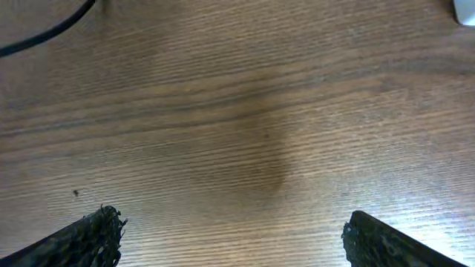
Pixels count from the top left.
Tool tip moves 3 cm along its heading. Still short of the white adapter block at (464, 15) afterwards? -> Yes.
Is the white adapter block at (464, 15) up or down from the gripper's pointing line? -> Up.
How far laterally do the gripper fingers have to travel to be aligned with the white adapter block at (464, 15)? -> 119 mm to the right.
